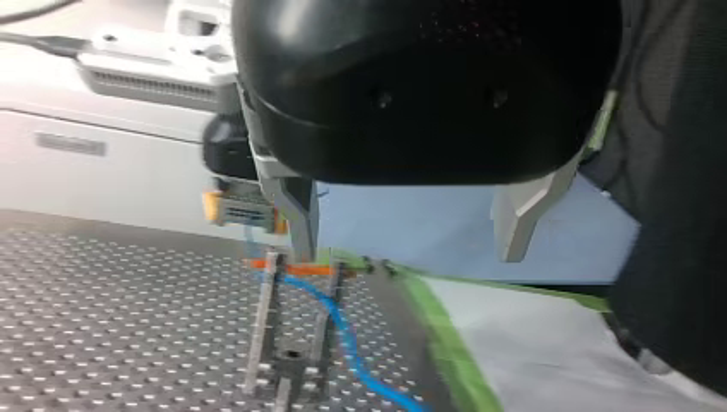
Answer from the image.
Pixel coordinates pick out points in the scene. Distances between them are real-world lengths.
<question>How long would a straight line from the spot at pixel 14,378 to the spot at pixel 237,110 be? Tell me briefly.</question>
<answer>About 23.1 cm apart.</answer>
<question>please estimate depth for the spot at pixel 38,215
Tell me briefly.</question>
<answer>About 60.2 cm.</answer>
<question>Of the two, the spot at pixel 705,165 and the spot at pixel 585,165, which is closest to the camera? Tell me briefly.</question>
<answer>the spot at pixel 705,165</answer>
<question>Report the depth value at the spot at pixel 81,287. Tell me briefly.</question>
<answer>About 46.9 cm.</answer>
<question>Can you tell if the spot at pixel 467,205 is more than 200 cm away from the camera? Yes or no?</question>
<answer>No.</answer>
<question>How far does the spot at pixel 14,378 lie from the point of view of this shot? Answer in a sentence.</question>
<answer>Its depth is about 34.0 cm.</answer>
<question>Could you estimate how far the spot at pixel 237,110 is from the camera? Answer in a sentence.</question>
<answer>The camera is 30.2 cm from the spot at pixel 237,110.</answer>
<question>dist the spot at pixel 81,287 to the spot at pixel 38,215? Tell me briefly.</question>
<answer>Straight line: 19.2 cm.</answer>
